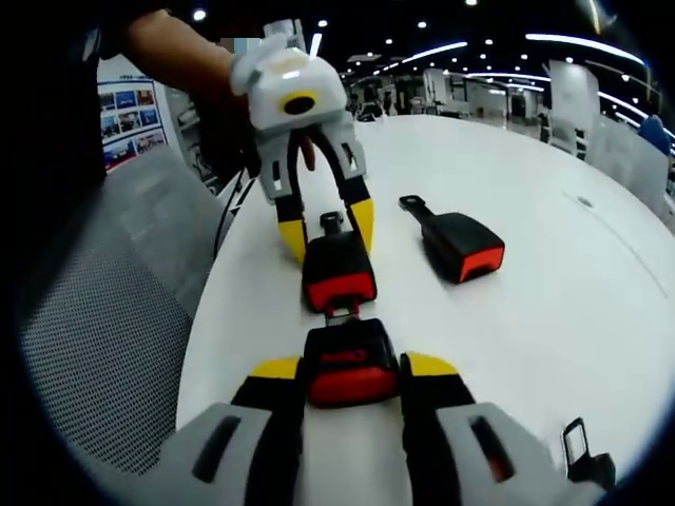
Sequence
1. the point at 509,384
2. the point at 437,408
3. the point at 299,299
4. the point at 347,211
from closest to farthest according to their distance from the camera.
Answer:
the point at 437,408
the point at 509,384
the point at 299,299
the point at 347,211

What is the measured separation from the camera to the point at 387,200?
285 millimetres

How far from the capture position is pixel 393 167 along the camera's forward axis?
0.398 m

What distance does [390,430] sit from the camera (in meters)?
0.090

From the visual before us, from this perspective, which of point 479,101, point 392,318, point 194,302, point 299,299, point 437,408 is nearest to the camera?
point 437,408

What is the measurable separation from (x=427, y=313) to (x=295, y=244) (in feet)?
0.396

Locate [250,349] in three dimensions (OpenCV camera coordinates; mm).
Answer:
(-70, 67, 144)

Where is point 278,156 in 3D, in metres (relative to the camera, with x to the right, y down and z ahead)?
(-0.056, -0.087, 0.170)

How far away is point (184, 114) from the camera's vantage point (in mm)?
1512

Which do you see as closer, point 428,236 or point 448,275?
point 448,275

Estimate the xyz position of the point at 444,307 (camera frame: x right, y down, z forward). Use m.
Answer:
(0.071, 0.035, 0.145)

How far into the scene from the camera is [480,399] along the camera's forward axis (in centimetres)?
9.0

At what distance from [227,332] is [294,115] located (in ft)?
0.558

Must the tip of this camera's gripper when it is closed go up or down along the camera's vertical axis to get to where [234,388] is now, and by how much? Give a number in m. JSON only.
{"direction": "down", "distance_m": 0.027}

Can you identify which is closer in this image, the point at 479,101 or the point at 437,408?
the point at 437,408

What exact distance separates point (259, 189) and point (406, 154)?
0.339m

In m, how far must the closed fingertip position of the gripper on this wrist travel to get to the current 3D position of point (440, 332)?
0.060

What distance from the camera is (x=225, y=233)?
0.311m

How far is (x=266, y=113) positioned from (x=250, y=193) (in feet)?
1.173

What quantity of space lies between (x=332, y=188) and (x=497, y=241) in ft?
0.890

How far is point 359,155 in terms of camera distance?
0.181 m

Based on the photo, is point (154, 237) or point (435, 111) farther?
point (435, 111)

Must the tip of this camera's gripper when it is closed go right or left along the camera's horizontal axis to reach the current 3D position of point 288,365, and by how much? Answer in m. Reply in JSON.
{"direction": "left", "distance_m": 0.031}

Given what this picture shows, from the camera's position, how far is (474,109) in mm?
4032

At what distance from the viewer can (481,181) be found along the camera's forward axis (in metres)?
0.301

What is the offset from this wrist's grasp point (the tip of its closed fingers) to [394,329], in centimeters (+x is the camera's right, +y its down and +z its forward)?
(2.9, -1.5, 1.5)
